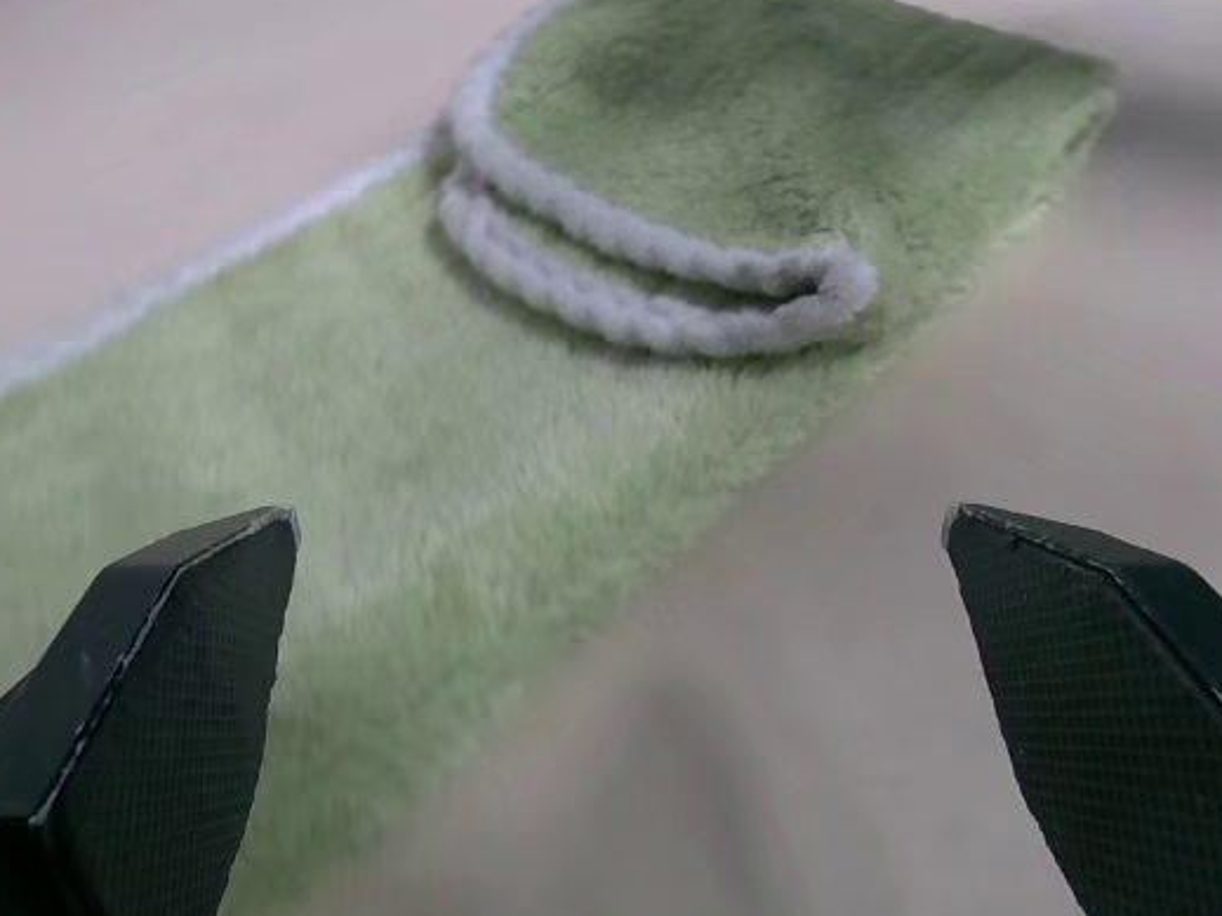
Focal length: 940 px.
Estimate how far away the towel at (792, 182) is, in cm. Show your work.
Real span: about 12.9 cm
Opposite edges: (465, 80), (989, 244)
Span in pixels = sqrt((989 - 465)^2 + (244 - 80)^2) = 549 px
Distance = focal length * real span / span in pixels = 940 * 12.9 / 549 = 22.1 cm
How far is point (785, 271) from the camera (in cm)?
17.8
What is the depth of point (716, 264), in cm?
18.2
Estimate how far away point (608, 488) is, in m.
0.156
